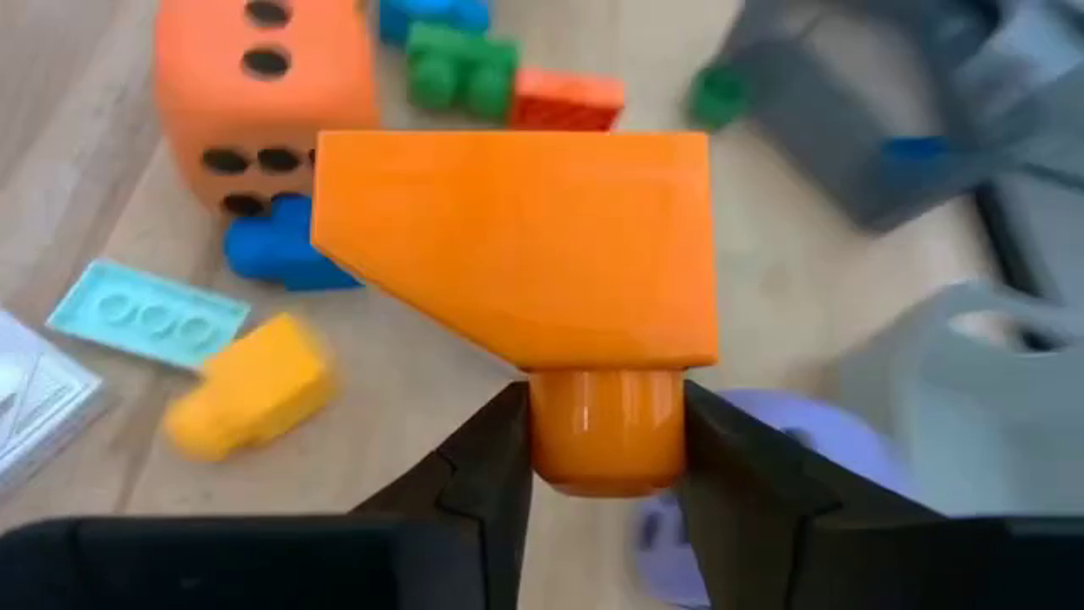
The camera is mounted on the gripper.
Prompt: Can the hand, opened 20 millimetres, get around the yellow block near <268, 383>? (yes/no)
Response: no

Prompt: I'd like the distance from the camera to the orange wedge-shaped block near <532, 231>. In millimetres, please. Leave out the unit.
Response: 87

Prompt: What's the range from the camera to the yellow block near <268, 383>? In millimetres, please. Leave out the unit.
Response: 208

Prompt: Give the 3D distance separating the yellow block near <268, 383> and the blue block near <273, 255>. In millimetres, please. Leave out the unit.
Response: 58

